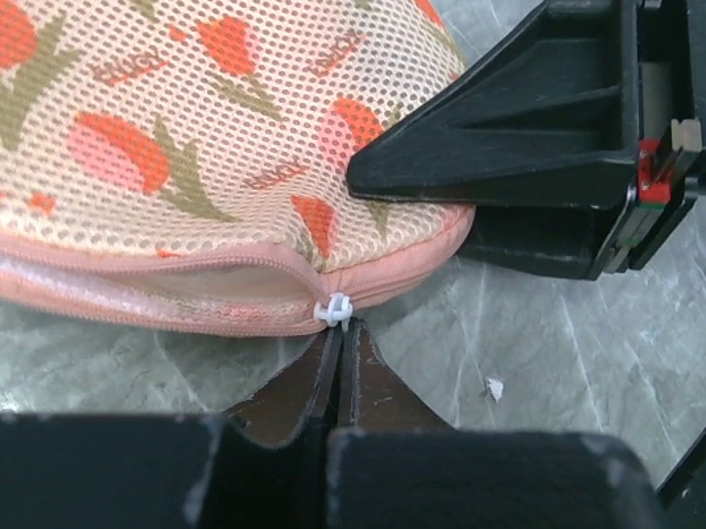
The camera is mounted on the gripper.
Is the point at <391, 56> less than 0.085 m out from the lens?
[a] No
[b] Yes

a

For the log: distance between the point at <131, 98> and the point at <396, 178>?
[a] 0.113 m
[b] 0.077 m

b

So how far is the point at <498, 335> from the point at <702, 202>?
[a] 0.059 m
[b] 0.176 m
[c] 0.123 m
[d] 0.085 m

b

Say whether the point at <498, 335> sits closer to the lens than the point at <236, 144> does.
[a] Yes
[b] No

b

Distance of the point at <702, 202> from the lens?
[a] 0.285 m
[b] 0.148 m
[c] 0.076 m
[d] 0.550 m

a

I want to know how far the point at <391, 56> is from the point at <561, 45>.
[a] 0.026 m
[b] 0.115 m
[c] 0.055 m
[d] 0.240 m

c

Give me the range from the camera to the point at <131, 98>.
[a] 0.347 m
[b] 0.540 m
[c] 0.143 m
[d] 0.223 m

c

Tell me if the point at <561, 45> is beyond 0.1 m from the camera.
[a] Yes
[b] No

a

